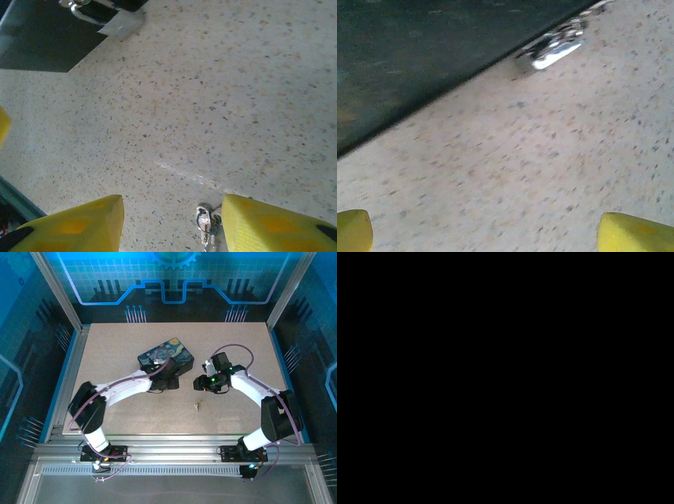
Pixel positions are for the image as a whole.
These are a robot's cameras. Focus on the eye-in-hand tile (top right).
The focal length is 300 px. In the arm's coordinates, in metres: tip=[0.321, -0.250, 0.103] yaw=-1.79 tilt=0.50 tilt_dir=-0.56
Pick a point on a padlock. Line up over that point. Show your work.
Padlock: at (560, 50)
Where the gripper would land: (457, 175)
Error right in the picture ≈ 0.050 m
Error up in the picture ≈ 0.070 m
Picture right, in the arm's axes = (cos(yaw), sin(yaw)) = (cos(-1.79), sin(-1.79)) = (-0.217, -0.976)
Picture up, in the arm's axes = (-sin(yaw), cos(yaw)) = (0.976, -0.217)
Move = error right × picture right + error up × picture up = 0.050 × (-0.217, -0.976) + 0.070 × (0.976, -0.217) = (0.057, -0.064) m
Goal = tip + move = (0.321, -0.250) + (0.057, -0.064) = (0.378, -0.314) m
Length of the move = √(0.057² + (-0.064)²) = 0.086 m
Lined up already (within 0.02 m)? 0.086 ≥ 0.02, so no
